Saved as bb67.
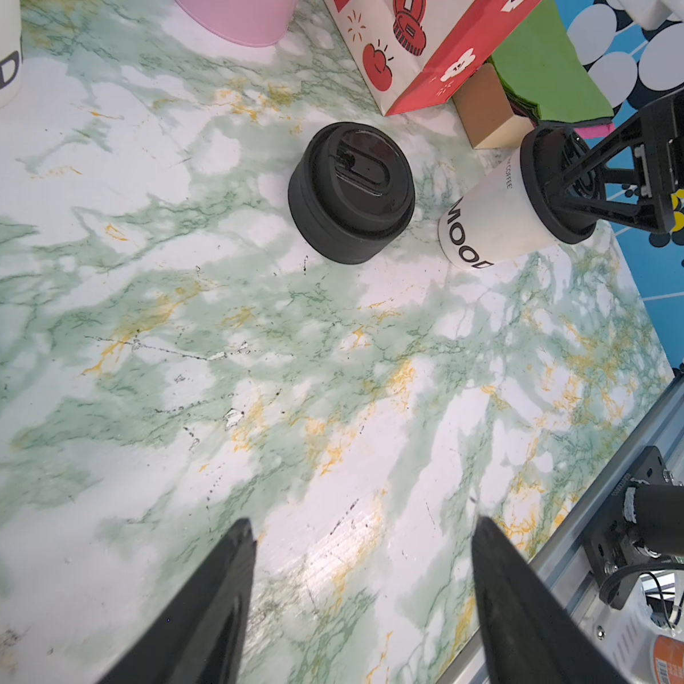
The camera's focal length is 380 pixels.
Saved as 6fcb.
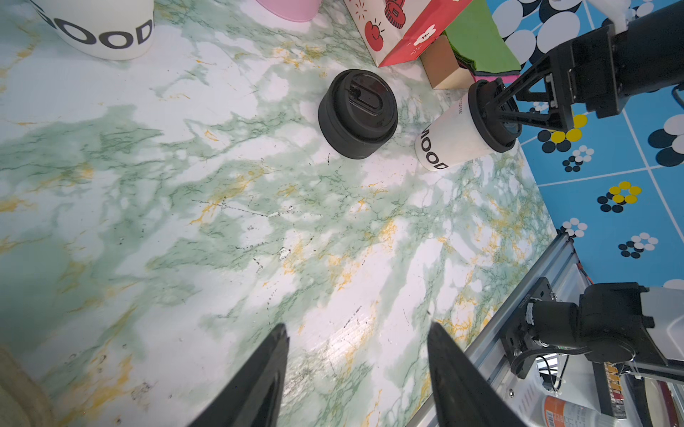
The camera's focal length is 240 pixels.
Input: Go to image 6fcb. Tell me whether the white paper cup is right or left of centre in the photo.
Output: left
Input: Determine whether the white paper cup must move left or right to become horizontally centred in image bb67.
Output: left
